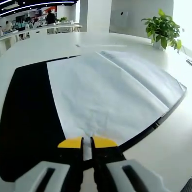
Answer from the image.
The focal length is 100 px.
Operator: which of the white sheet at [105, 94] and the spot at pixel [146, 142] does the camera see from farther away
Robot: The white sheet at [105, 94] lies farther out.
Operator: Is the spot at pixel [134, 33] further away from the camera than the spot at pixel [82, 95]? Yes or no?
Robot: yes
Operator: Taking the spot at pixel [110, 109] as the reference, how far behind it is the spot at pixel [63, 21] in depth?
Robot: Depth difference is 3.450 m.
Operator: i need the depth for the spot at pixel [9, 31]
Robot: 2.869 m or so.
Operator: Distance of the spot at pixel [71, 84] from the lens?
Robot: The spot at pixel [71, 84] sits about 0.209 m away.
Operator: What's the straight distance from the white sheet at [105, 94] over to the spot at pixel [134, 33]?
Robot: Somewhere around 3.103 m.
